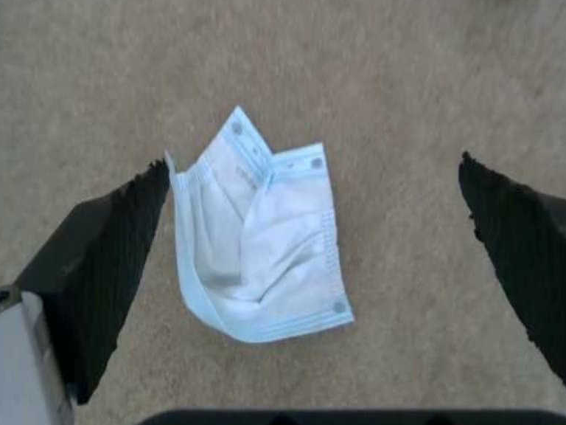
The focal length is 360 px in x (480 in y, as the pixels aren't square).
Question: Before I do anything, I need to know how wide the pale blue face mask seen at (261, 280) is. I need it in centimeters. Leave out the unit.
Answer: 9.9

